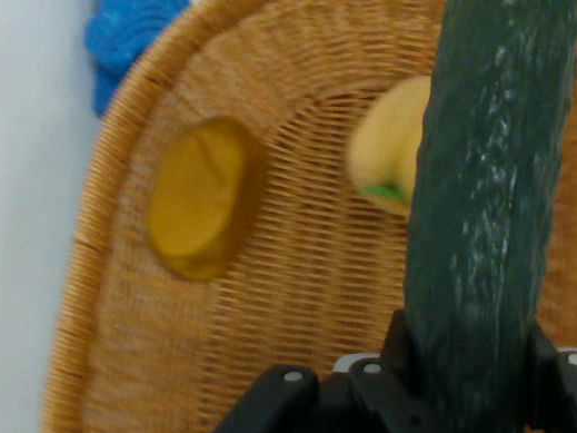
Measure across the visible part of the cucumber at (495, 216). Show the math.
Actual size ≈ 3.3 cm
Edges: (413, 204), (550, 225)
Size in the image = sqrt((550 - 413)^2 + (225 - 204)^2) = 139 px
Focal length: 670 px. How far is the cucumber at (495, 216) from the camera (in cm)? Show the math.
Distance = focal length * actual size / size in the image = 670 * 3.3 / 139 = 15.9 cm
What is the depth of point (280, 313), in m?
0.384
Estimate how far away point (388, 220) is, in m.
0.379
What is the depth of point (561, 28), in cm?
15.4
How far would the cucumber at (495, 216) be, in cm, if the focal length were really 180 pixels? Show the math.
Distance = focal length * actual size / size in the image = 180 * 3.3 / 139 = 4.3 cm
